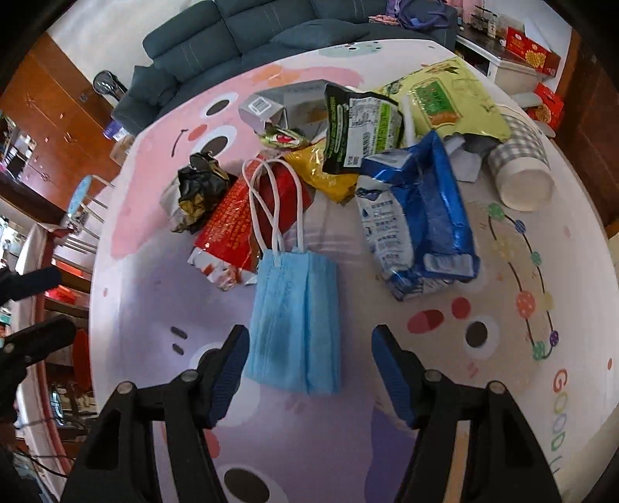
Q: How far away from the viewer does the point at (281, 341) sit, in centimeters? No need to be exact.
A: Approximately 13 cm
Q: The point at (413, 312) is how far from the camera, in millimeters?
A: Approximately 139 mm
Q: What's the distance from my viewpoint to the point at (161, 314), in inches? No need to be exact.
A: Approximately 7 in
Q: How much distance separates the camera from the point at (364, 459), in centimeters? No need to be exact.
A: Approximately 11 cm
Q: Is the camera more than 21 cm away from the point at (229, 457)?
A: No
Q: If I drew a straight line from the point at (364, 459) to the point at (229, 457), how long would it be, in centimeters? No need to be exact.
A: Approximately 10 cm
